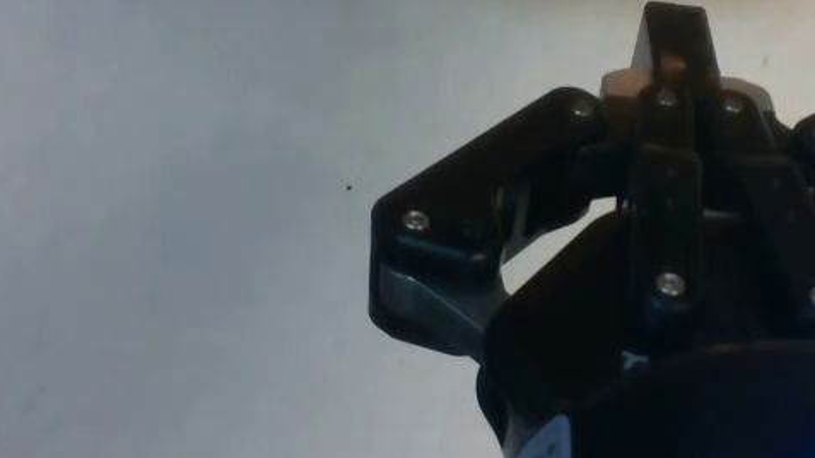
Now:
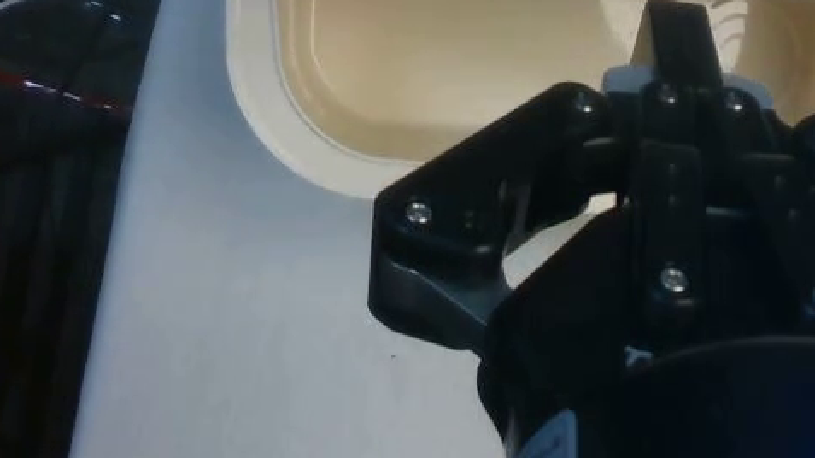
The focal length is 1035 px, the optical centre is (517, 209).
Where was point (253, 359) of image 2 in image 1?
[131, 193]
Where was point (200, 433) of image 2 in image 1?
[70, 297]
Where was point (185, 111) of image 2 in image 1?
out of view
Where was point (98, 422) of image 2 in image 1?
out of view
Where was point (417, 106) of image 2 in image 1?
out of view
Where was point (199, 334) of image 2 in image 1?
[40, 157]
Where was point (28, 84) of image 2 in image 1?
out of view
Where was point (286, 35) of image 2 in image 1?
out of view
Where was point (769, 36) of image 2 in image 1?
out of view
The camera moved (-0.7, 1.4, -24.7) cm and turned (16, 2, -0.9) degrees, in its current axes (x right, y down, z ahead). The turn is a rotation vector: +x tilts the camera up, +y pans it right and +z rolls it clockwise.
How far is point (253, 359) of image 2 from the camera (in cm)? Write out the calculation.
In image 1: (131, 193)
Lens distortion: small
Without the rotation = (131, 193) rotated by (-16, -2, 0.9) degrees = (73, 484)
Shift in x = 73 − 253 = -180 px
Pixels from centre = 73 − 517 = -444 px
Depth = (focal length × move right − pixels from centre × move ahead) / shift = (1035 × (-0.7) − (-444) × (-24.7)) / (-180) = (-724.5 − 10966.8) / (-180) = -11691.3 / (-180) = 65.0 cm
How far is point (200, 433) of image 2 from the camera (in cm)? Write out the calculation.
In image 1: (70, 297)
Lens distortion: small
Without the rotation = (70, 297) rotated by (-16, -2, 0.9) degrees = (-9, 599)
Shift in x = -9 − 200 = -209 px
Pixels from centre = -9 − 517 = -526 px
Depth = (focal length × move right − pixels from centre × move ahead) / shift = (1035 × (-0.7) − (-526) × (-24.7)) / (-209) = (-724.5 − 12992.2) / (-209) = -13716.7 / (-209) = 65.6 cm
